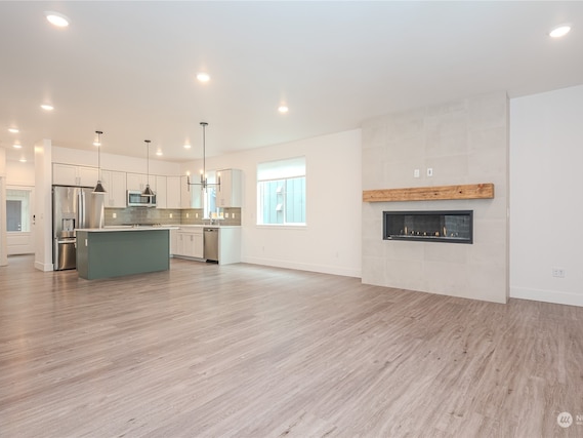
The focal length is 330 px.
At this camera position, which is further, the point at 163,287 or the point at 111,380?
the point at 163,287

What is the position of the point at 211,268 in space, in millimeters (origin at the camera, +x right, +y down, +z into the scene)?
(-1782, 1105, 7453)

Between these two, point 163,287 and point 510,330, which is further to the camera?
point 163,287

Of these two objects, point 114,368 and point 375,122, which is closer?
point 114,368

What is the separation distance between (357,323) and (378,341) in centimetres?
50

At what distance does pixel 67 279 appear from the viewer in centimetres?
612

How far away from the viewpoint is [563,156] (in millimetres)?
4050

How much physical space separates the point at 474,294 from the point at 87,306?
5.08 metres

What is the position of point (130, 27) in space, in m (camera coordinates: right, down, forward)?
(-1.37, -1.64, 2.87)

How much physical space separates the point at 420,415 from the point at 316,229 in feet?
16.4

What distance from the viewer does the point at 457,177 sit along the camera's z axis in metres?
4.51

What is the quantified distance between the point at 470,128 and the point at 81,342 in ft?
16.8

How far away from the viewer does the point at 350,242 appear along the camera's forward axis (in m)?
6.17

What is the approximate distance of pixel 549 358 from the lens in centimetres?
253

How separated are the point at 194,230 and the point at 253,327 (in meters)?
5.88

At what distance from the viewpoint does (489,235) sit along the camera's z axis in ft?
14.0

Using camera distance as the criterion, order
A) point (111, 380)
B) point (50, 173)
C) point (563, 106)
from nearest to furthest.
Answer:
point (111, 380), point (563, 106), point (50, 173)

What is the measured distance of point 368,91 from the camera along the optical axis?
4.25m

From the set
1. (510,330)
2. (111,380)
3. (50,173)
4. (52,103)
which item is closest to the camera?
(111,380)

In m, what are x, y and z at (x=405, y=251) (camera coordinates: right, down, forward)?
(1.79, 0.51, 5.05)

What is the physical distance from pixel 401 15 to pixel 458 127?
241 centimetres

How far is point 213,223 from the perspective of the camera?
359 inches

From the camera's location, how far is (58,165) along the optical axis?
759 cm
